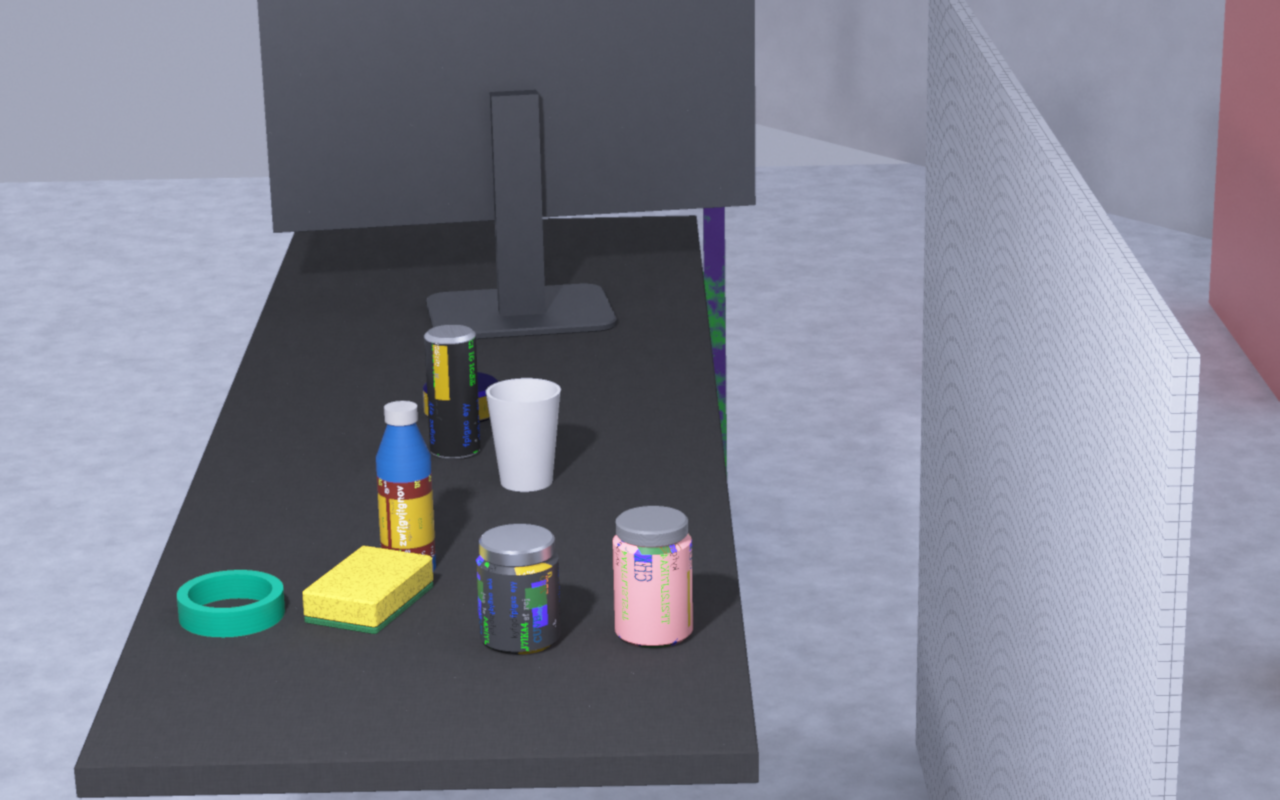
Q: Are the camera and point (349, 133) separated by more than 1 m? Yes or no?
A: yes
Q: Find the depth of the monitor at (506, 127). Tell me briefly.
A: Roughly 3.10 m.
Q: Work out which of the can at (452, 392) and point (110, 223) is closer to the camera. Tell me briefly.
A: The can at (452, 392), by the look of it.
